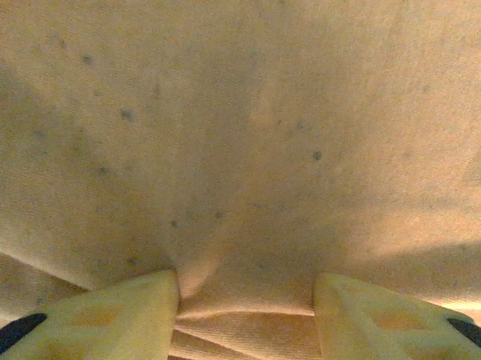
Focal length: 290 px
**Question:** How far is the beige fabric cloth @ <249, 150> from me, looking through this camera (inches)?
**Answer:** ~3.3 inches

